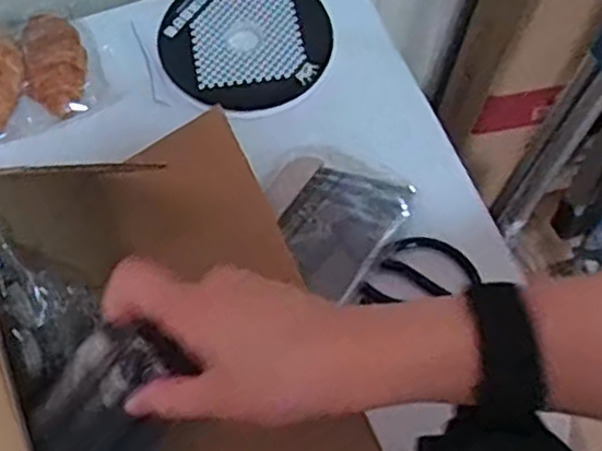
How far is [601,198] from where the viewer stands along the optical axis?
1165mm

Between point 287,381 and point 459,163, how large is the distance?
1.453 feet

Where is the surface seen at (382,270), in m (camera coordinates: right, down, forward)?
(0.070, 0.039, 0.684)

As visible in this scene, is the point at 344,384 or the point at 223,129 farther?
the point at 223,129

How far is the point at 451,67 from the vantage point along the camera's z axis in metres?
1.13

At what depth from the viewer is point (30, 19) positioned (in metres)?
0.75

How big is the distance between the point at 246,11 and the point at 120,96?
0.538ft

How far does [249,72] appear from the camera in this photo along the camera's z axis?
29.63 inches

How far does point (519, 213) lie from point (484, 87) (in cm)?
20.8

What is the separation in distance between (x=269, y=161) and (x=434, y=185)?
0.528ft

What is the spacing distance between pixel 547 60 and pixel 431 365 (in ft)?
2.50

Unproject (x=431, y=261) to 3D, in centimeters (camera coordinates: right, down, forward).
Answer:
(11.2, 3.1, 68.6)

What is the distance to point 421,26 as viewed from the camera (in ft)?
3.46

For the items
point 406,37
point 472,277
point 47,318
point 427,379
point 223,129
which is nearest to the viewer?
point 427,379

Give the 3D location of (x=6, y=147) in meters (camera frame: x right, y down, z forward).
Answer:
(-0.289, -0.075, 0.701)

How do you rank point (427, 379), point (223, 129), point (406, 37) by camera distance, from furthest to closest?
point (406, 37)
point (223, 129)
point (427, 379)

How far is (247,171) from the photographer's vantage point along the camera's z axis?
0.43 m

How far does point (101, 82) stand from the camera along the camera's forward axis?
2.428 ft

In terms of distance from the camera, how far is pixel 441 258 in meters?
0.69

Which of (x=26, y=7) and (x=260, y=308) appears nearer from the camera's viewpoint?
(x=260, y=308)

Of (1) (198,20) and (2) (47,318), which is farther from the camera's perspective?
(1) (198,20)

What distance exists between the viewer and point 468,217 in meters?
0.74

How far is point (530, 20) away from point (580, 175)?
0.28m
